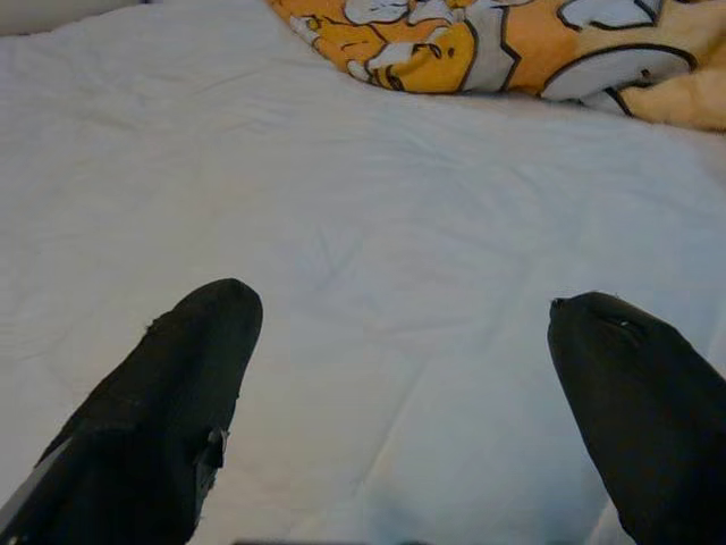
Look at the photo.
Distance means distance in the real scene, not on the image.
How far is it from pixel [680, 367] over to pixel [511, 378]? 8.6 inches
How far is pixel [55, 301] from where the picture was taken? 14.2 inches
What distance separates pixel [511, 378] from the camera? 11.0 inches
